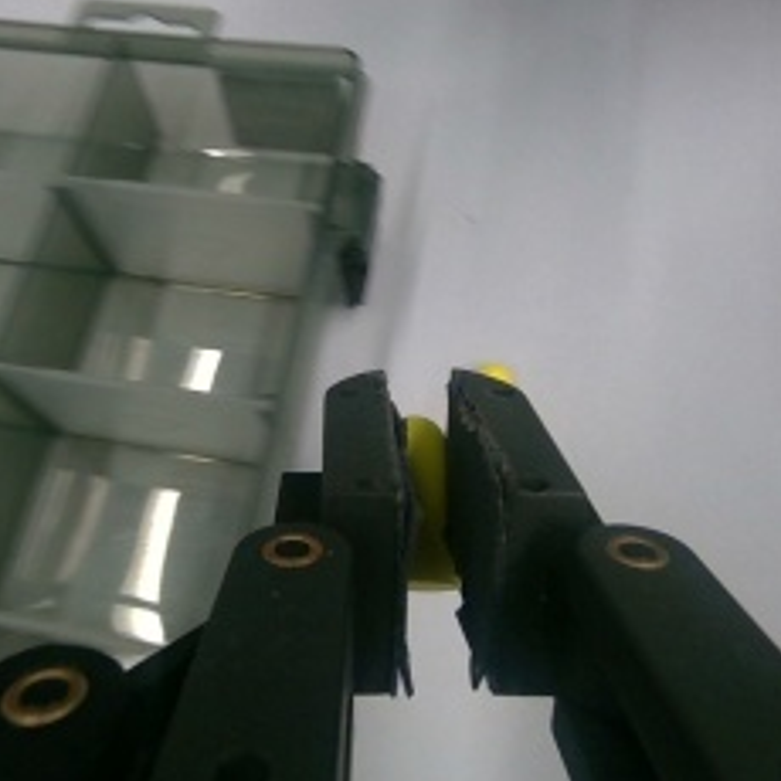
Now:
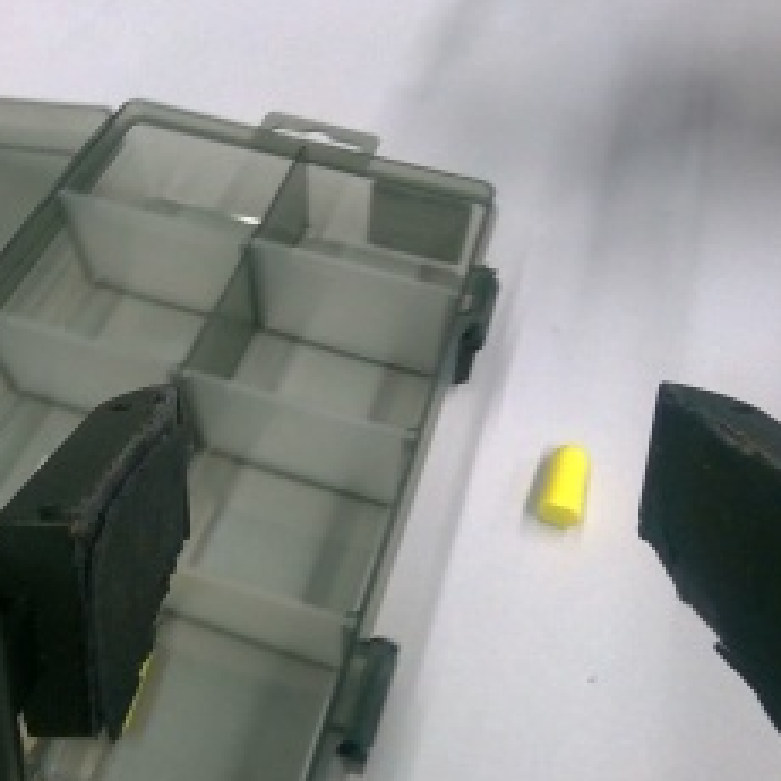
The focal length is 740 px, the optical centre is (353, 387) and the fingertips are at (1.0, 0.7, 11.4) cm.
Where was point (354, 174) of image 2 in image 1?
[194, 66]
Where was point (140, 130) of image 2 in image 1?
out of view
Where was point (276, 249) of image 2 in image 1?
[96, 184]
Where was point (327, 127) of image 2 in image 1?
[150, 7]
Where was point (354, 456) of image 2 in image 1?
[220, 428]
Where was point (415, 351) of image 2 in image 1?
[289, 279]
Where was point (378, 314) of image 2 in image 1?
[239, 241]
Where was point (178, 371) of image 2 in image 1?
out of view
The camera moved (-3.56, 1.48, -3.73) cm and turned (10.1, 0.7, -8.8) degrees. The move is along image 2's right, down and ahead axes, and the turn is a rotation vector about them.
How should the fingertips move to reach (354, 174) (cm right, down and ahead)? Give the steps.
Match in image 1: (194, 66)
Lens distortion: small
Without the rotation = (194, 66) rotated by (-10.1, -0.7, 8.8) degrees = (233, 191)
Parallax in x = 233 - 354 = -121 px
Pixels from centre = 233 - 353 = -120 px
Depth = (focal length * move right - pixels from centre * move ahead) / parallax = (740 * (-3.56) - (-120) * (-3.73)) / (-121) = (-2634.4 - 447.6) / (-121) = -3082 / (-121) = 25.5 cm
Right of the camera = (x - centre x) * depth / focal length = (354 - 353) * 25.5 / 740 = 0.0 cm
Down from the camera = (y - centre y) * depth / focal length = (174 - 387) * 25.5 / 740 = -7.3 cm
From the fingertips = (right, down, depth) - fingertips = (0.0, -7.3, 25.5) - (1.0, 0.7, 11.4) = (-1.0, -8.0, 14.1) cm
Would the fingertips close on that exact spot? no
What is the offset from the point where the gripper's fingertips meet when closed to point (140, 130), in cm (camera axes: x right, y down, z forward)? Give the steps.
Match in image 1: out of view, so can't triangulate
Depth by eye ~ 25.7 cm
Right of the camera = (x - centre x) * depth / focal length = (140 - 353) * 25.7 / 740 = -7.4 cm
Down from the camera = (y - centre y) * depth / focal length = (130 - 387) * 25.7 / 740 = -8.9 cm
From the fingertips = (right, down, depth) - fingertips = (-7.4, -8.9, 25.7) - (1.0, 0.7, 11.4) = (-8.4, -9.6, 14.3) cm
Would the fingertips close on that exact spot? no
